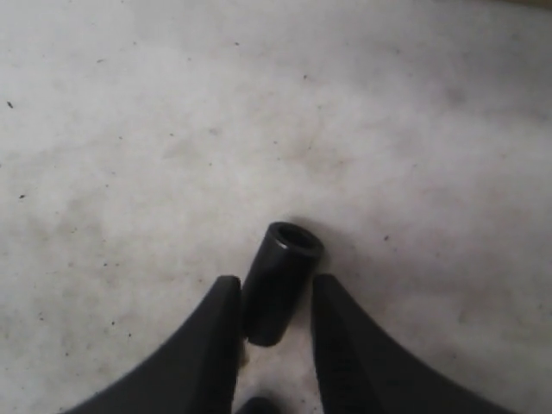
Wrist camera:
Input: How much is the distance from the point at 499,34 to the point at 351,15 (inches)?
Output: 1.5in
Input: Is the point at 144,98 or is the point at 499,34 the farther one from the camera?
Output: the point at 144,98
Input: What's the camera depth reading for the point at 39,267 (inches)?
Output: 6.5in
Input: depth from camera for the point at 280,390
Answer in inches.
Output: 5.7in
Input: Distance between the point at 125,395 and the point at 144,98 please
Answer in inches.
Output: 3.9in
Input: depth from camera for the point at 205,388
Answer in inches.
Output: 2.6in
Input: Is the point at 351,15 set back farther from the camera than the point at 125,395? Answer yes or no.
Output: yes
